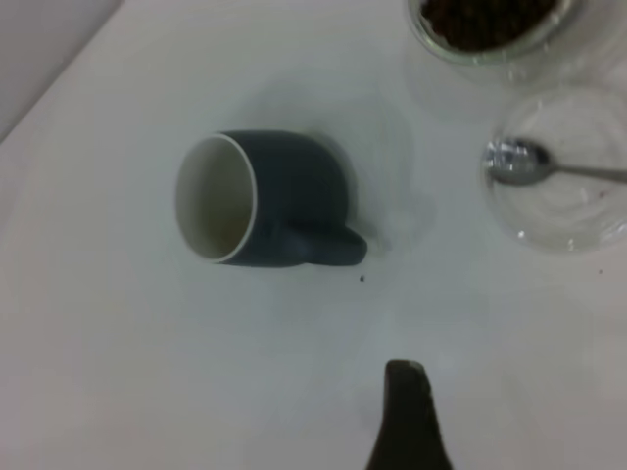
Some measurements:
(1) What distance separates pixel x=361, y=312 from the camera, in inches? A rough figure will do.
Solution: 16in.
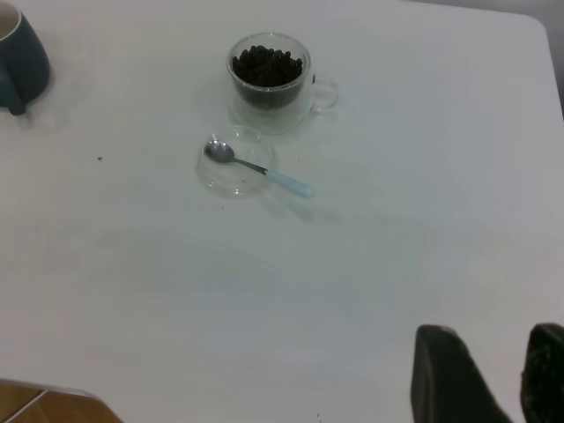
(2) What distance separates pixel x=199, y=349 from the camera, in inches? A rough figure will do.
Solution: 19in.
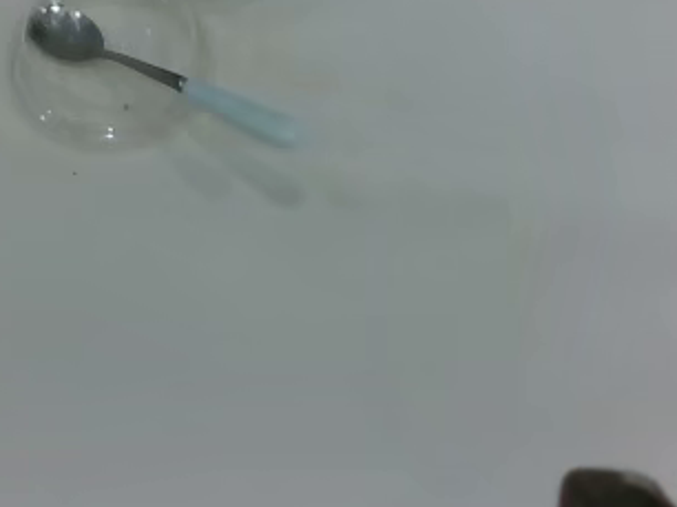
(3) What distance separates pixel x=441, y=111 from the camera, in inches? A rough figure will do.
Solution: 23in.
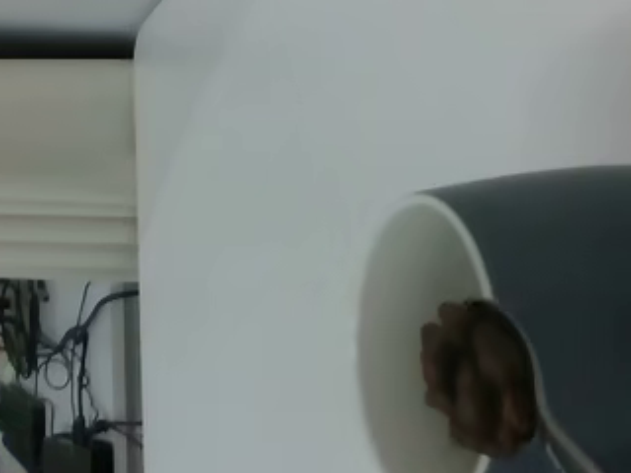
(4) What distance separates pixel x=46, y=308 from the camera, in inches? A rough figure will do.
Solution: 67in.
